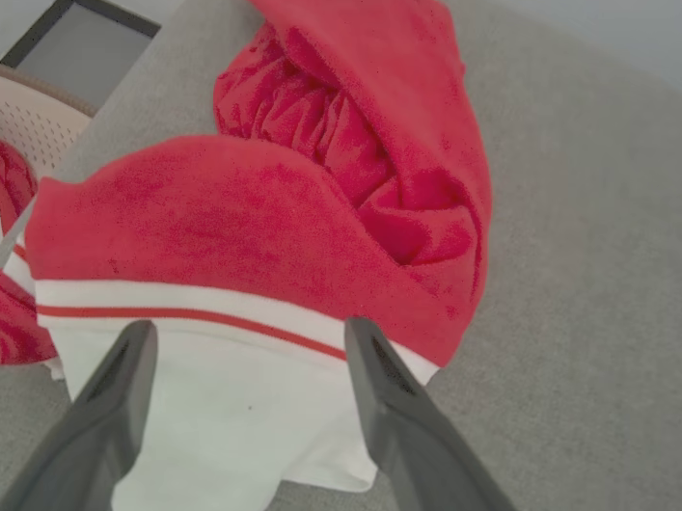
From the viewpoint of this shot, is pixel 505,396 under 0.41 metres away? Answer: Yes.
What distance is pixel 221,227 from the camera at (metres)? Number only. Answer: 0.166
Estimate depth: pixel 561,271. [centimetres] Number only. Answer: 26.0
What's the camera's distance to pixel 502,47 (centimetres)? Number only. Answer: 32.8
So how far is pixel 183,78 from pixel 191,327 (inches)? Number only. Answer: 7.0
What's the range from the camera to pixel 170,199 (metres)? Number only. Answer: 0.167
